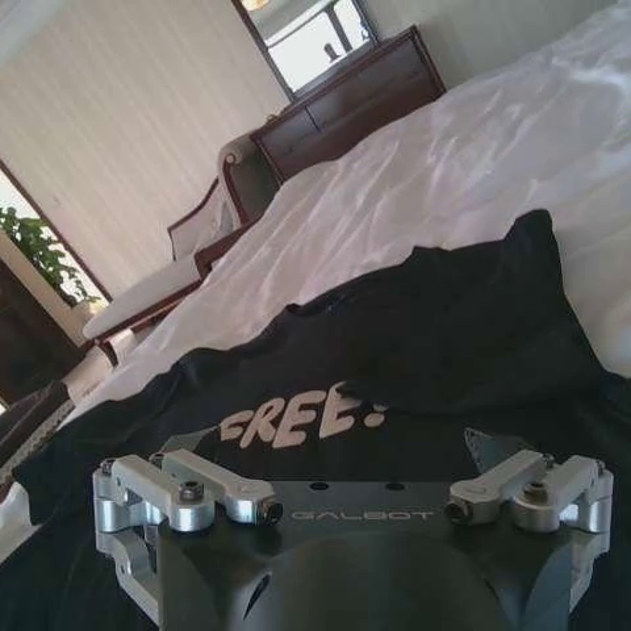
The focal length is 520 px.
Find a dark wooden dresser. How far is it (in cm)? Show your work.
Position in the image: (395, 78)
Edge pixels: (265, 156), (430, 57)
Size in pixels = sqrt((430 - 265)^2 + (156 - 57)^2) = 192 px
True size ≈ 111.4 cm
Depth = focal length * true size / size in pixels = 520 * 111.4 / 192 = 301.7 cm
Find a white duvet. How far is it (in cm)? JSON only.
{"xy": [613, 130], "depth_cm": 58.0}
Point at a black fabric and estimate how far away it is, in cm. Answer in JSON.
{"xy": [459, 349], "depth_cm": 36.1}
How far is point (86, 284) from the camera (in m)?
5.585
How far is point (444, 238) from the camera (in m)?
0.554
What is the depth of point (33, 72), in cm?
371.4
